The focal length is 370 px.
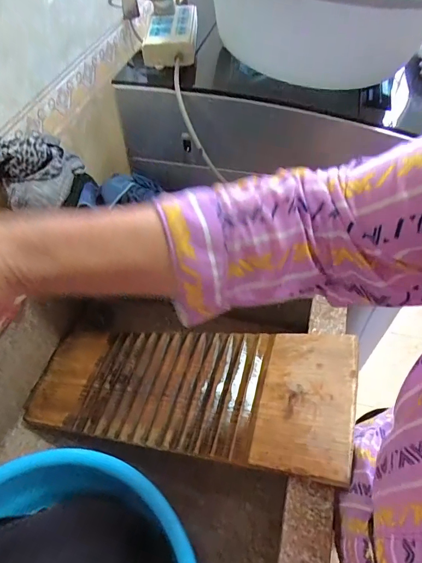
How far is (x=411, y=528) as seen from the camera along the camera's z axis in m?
0.23

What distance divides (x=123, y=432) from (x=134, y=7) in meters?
0.65

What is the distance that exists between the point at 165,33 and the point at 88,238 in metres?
0.49

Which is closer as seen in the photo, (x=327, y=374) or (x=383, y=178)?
(x=383, y=178)

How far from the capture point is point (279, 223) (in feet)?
0.77

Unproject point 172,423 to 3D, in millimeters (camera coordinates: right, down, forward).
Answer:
(-51, 187, 489)

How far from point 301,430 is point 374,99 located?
0.49m

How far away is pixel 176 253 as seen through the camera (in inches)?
8.76

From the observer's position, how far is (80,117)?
0.70m

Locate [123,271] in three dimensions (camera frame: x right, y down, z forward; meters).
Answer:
(-0.052, -0.006, 0.220)

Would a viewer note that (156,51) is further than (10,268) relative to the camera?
Yes

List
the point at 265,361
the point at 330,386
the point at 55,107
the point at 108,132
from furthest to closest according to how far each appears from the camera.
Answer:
the point at 108,132, the point at 55,107, the point at 265,361, the point at 330,386

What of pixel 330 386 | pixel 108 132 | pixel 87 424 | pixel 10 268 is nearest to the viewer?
pixel 10 268

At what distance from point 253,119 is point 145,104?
0.527ft

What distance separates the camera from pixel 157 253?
219 millimetres

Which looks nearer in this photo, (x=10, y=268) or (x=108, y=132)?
(x=10, y=268)

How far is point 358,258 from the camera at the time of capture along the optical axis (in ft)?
0.76

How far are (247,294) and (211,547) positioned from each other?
17.28 inches

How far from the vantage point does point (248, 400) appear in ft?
1.52

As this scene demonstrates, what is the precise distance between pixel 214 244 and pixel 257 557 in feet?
1.58

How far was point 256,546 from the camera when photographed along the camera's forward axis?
1.661 ft

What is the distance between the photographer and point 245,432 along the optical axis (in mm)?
441

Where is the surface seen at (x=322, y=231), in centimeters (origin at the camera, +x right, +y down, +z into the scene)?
(7.2, -3.2, 24.0)
